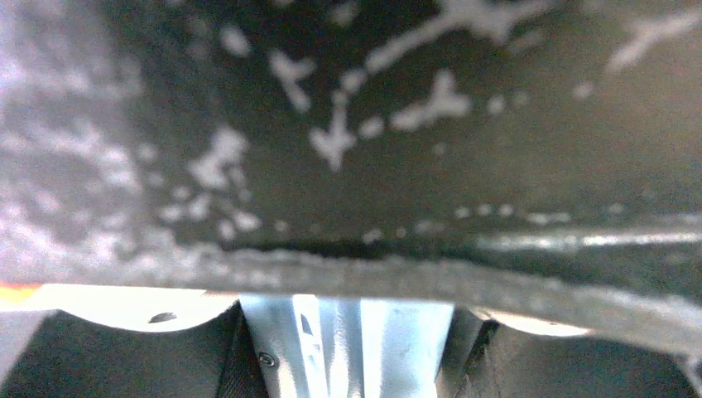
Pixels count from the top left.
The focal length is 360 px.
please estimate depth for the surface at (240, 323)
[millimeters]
I'd estimate 77 millimeters.
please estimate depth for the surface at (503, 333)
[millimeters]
I'd estimate 64 millimeters.
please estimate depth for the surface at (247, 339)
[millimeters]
I'd estimate 81 millimeters.
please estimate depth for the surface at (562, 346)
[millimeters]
I'd estimate 48 millimeters.
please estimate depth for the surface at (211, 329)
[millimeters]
I'd estimate 63 millimeters.
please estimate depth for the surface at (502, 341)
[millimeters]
I'd estimate 63 millimeters.
